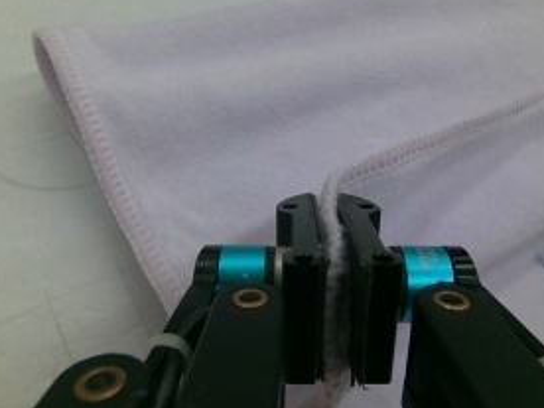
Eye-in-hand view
ok so the surface at column 414, row 0 and the surface at column 125, row 136, which one is further away from the camera in this shot
=> surface at column 414, row 0
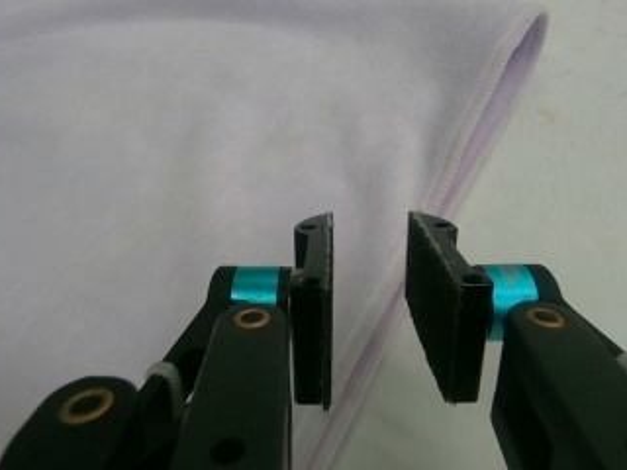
ok so the surface at column 183, row 390 and the surface at column 533, row 93, which one is further away from the camera in this shot
=> surface at column 533, row 93
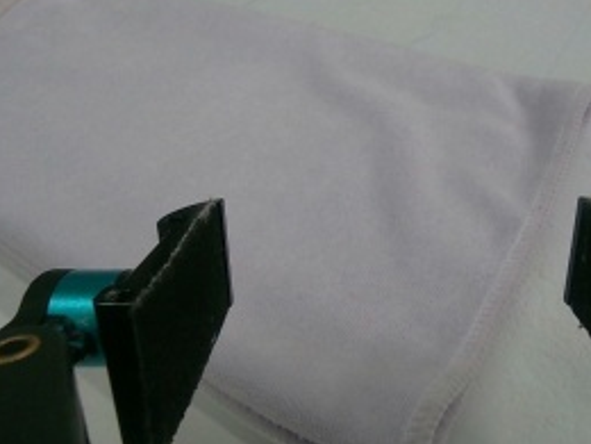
ok so the surface at column 394, row 247 and the surface at column 210, row 212, which one is further away from the camera in this shot
=> surface at column 394, row 247
